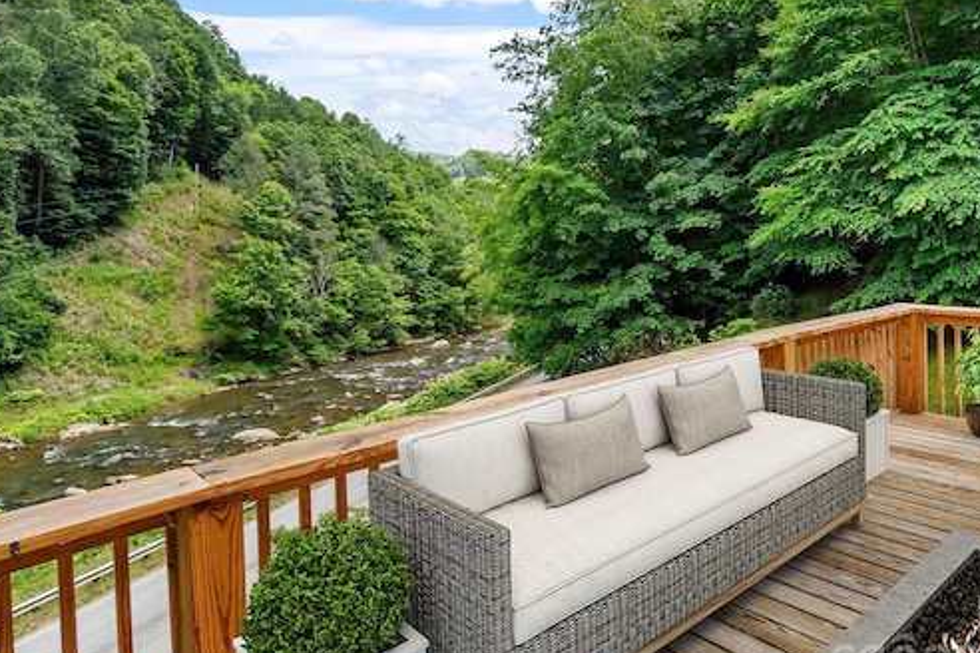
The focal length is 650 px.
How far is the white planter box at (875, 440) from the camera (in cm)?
354.3
